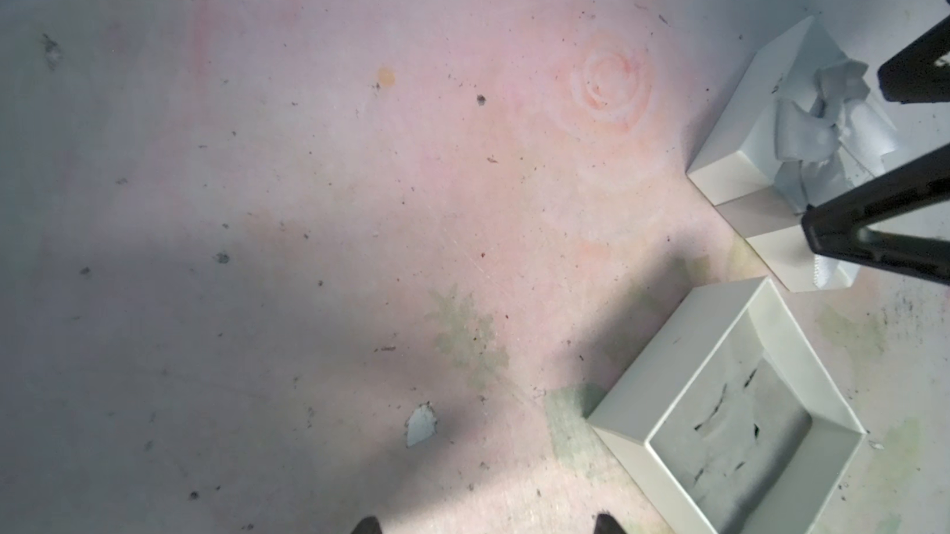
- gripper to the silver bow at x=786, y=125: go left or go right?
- right
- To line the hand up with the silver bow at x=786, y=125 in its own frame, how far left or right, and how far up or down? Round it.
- right 4 in, up 3 in
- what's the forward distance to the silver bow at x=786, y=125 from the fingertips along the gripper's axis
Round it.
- 3 in
